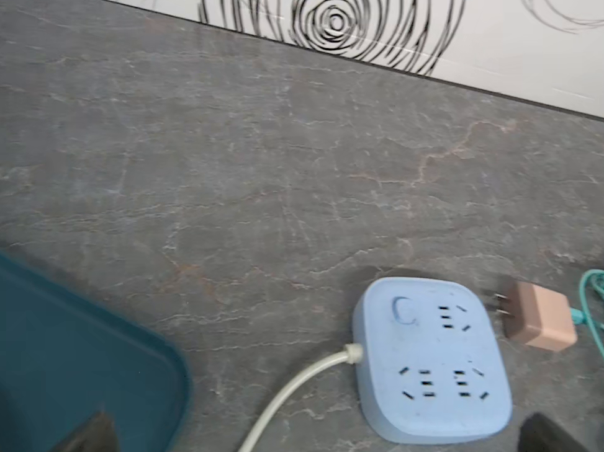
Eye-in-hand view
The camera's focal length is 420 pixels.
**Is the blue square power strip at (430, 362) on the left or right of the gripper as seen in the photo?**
right

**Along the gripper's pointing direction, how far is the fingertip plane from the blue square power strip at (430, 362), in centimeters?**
13.2 centimeters

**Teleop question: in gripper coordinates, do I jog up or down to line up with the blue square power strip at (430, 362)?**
down

